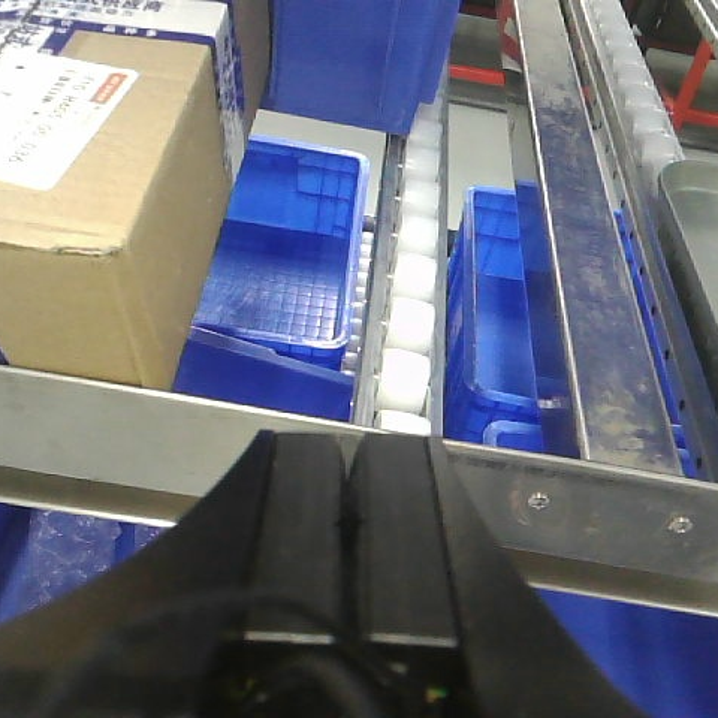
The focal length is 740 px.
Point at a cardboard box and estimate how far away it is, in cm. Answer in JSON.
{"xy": [78, 275], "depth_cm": 24.2}
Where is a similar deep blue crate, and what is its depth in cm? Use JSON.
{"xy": [358, 63], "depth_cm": 46.9}
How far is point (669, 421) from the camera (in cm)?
31.6
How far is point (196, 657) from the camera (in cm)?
6.3
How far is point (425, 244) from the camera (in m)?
0.410
